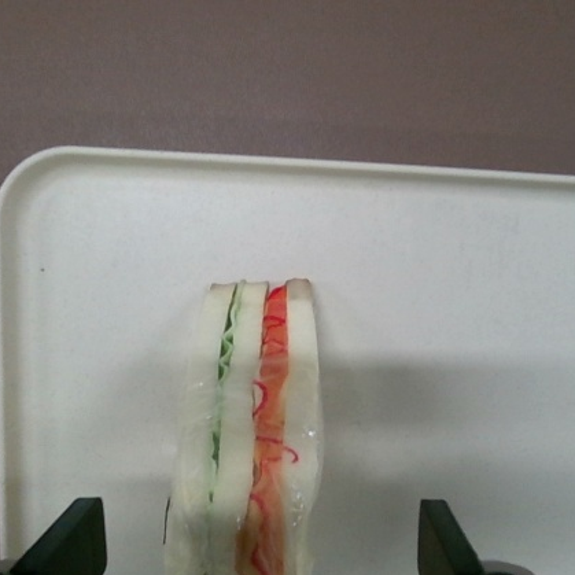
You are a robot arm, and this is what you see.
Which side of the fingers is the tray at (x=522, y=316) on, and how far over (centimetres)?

Approximately 11.6 cm to the right.

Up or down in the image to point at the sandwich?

The answer is up.

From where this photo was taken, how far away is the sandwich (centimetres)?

16.8 cm from the camera.

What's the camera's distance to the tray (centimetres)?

Maybe 25.3 cm.

